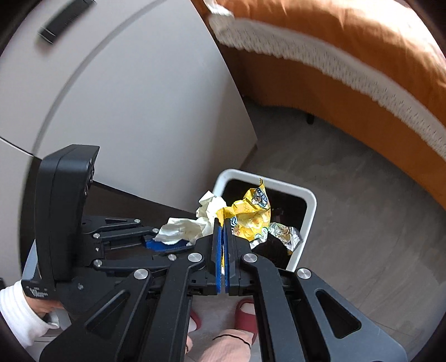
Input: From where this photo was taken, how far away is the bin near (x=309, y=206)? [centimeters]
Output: 28.4 cm
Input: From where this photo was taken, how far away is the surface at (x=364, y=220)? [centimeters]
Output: 44.1 cm
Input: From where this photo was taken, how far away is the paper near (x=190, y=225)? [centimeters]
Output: 15.7 cm
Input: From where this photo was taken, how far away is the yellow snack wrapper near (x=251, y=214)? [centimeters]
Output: 13.9 cm
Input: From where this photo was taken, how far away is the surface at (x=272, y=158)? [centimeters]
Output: 64.7 cm
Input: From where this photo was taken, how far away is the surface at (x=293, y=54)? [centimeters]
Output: 27.6 cm
